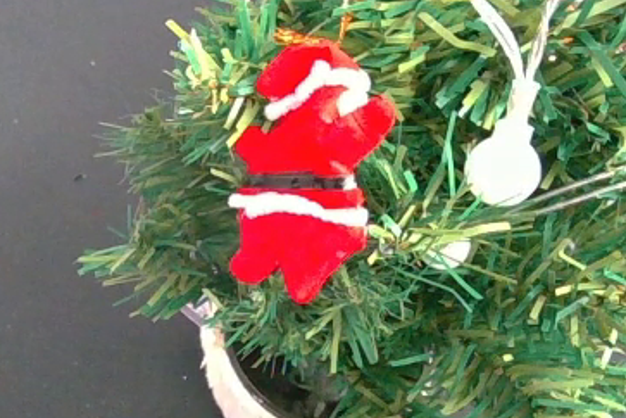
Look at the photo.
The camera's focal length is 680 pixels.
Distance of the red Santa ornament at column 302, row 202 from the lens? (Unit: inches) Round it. Roughly 6 inches
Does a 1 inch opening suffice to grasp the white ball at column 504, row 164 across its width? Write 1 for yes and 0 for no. 1
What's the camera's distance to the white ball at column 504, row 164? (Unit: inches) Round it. Roughly 6 inches
